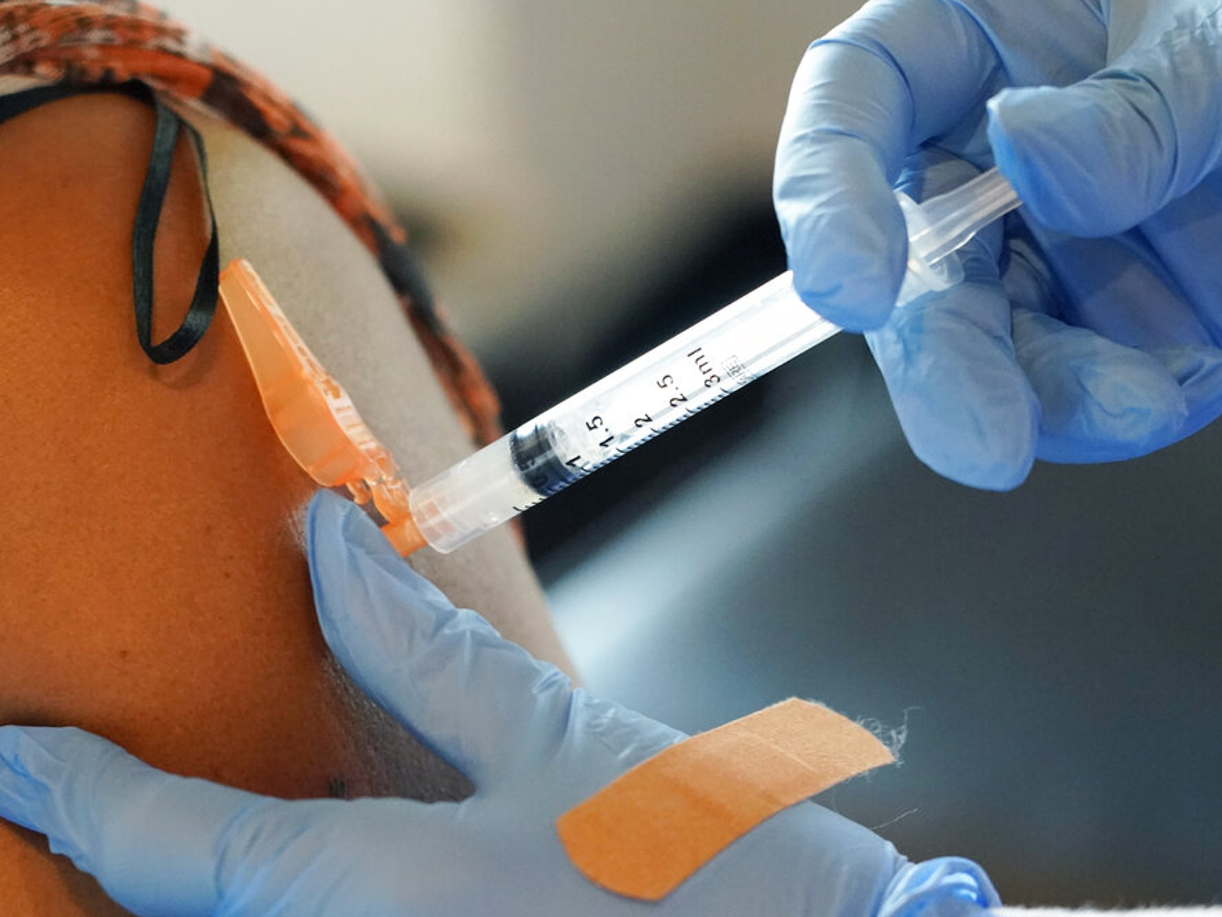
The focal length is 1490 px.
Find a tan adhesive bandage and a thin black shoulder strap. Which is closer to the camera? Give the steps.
Tan adhesive bandage: pixel (709, 795), depth ≈ 29.8 cm
Thin black shoulder strap: pixel (149, 244), depth ≈ 33.4 cm
Comparison: 29.8 < 33.4
Closer: tan adhesive bandage
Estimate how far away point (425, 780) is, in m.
0.346
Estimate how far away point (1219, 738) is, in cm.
45.4
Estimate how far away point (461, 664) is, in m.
0.312
